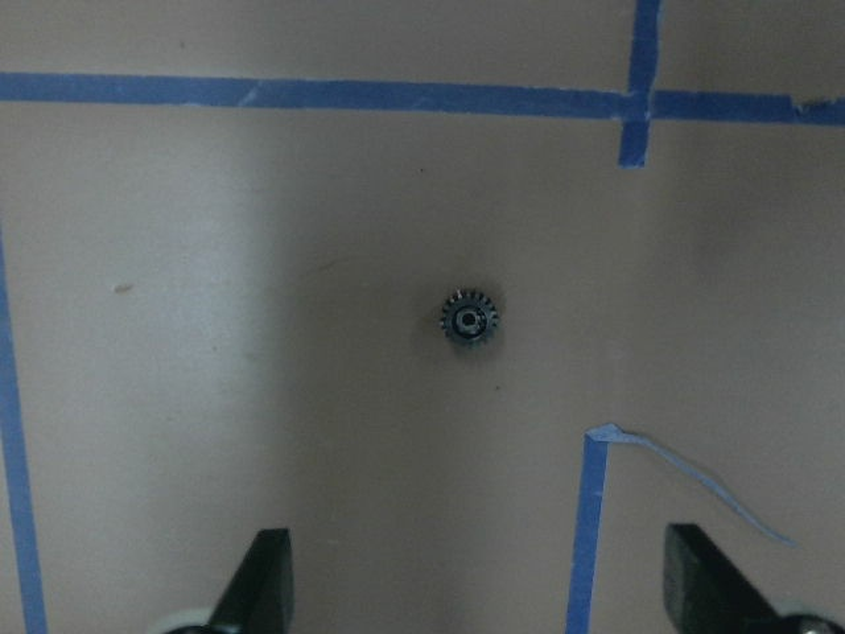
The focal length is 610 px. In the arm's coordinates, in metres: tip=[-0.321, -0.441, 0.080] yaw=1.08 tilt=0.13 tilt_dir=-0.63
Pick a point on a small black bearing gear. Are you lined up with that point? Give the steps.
Small black bearing gear: pixel (470, 316)
Where the gripper would land: (460, 412)
Offset right in the picture ≈ 0.003 m
Offset up in the picture ≈ 0.041 m
Picture right, in the arm's axes = (cos(yaw), sin(yaw)) = (cos(1.08), sin(1.08)) = (0.471, 0.882)
Picture up, in the arm's axes = (-sin(yaw), cos(yaw)) = (-0.882, 0.471)
Move = offset right × picture right + offset up × picture up = 0.003 × (0.471, 0.882) + 0.041 × (-0.882, 0.471) = (-0.035, 0.022) m
Target = tip + move = (-0.321, -0.441) + (-0.035, 0.022) = (-0.356, -0.419) m
Distance to move = √((-0.035)² + 0.022²) = 0.041 m
Lined up (within 0.02 m)? 0.041 ≥ 0.02, so no
